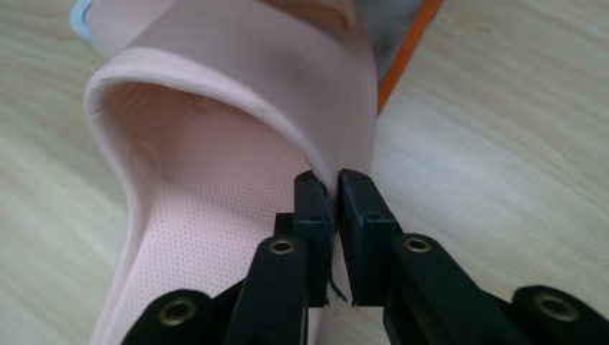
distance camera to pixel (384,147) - 8.5 inches
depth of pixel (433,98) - 8.8 inches
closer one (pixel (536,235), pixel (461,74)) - Pixel (536,235)
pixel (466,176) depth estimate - 8.2 inches
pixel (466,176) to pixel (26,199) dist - 11.6 inches
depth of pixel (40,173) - 8.3 inches
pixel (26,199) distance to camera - 8.1 inches
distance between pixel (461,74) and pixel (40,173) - 12.0 inches
